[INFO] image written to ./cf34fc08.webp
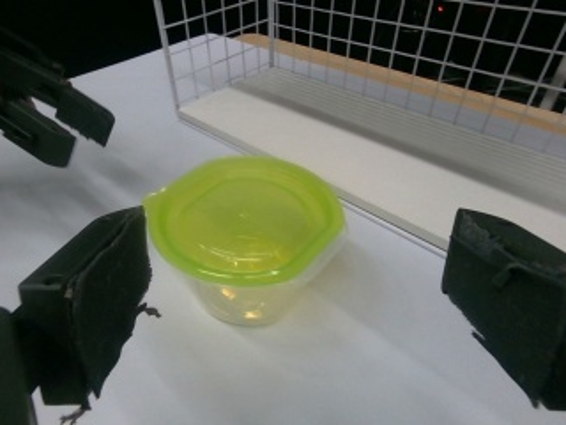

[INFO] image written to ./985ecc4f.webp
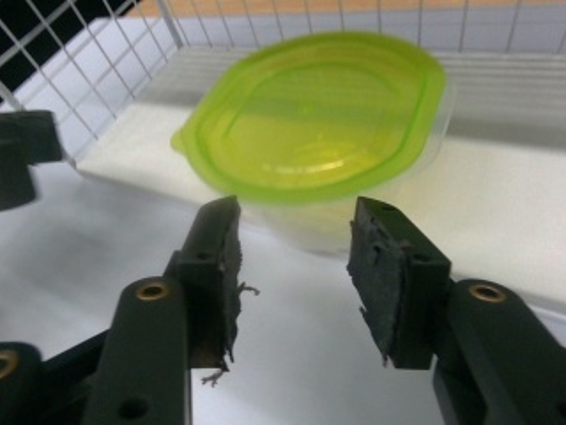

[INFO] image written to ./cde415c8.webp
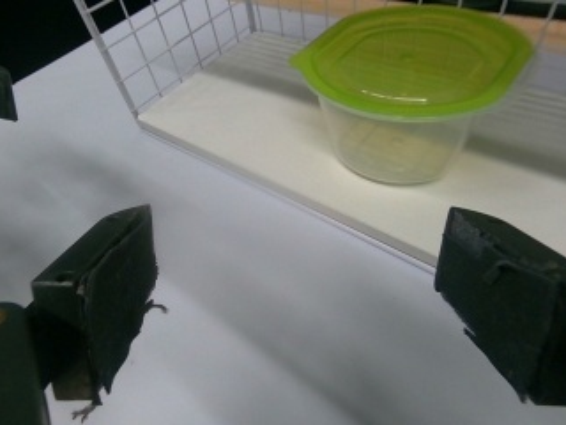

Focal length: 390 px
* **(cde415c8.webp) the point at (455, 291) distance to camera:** 9 cm
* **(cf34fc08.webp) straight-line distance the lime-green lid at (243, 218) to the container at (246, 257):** 3 cm
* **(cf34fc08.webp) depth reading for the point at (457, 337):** 23 cm
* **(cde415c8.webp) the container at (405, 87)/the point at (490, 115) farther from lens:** the point at (490, 115)
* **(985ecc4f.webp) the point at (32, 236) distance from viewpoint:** 27 cm
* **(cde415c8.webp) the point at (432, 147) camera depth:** 19 cm
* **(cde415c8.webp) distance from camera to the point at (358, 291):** 20 cm
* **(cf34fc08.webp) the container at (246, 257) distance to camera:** 19 cm
